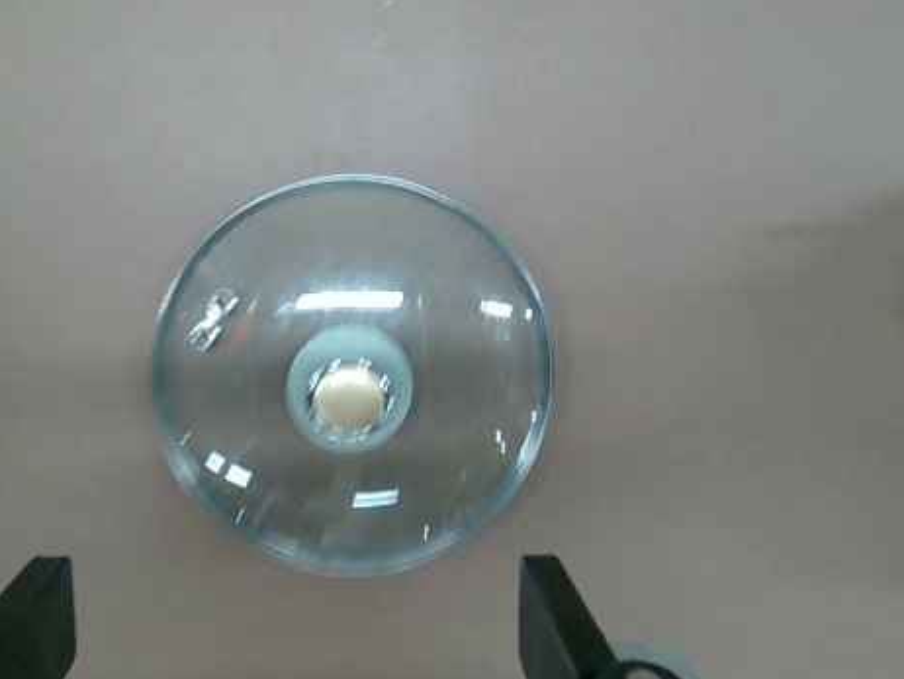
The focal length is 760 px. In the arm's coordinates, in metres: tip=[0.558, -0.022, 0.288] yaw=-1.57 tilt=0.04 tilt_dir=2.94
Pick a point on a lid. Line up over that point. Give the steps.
Lid: pixel (357, 372)
Spot straight below the gripper: (333, 331)
Gap right in the picture ≈ 0.013 m
Gap up in the picture ≈ -0.019 m
Picture right, in the arm's axes = (cos(yaw), sin(yaw)) = (cos(-1.57), sin(-1.57)) = (0.001, -1.000)
Picture up, in the arm's axes = (-sin(yaw), cos(yaw)) = (1.000, 0.001)
Move = gap right × picture right + gap up × picture up = 0.013 × (0.001, -1.000) + (-0.019) × (1.000, 0.001) = (-0.019, -0.013) m
New position = tip + move = (0.558, -0.022) + (-0.019, -0.013) = (0.539, -0.035) m
Distance to move = √((-0.019)² + (-0.013)²) = 0.023 m
Lined up to begin with (within 0.02 m)? 0.023 ≥ 0.02, so no
